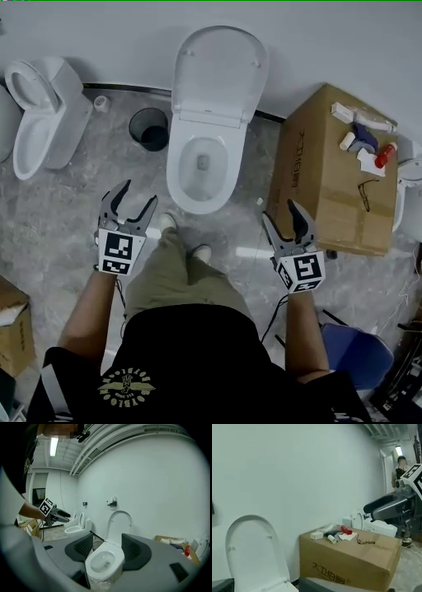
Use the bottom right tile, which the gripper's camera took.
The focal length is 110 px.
Between point (287, 536) and the raised lid at (253, 555), what's closest to the camera?
the raised lid at (253, 555)
Tell me how far it is between point (354, 523) and the raised lid at (253, 555).
1283 millimetres
How far off is point (309, 500) from whoever took this picture?
1189 millimetres
closer one? point (220, 448) / point (354, 523)
point (220, 448)
Point (231, 551) — depth?
443 millimetres
Estimate the distance from the camera to point (329, 446).
1474 millimetres
Find the depth of point (279, 488).
920 millimetres
How far are point (329, 446) and point (287, 536) from each other?
1273 millimetres
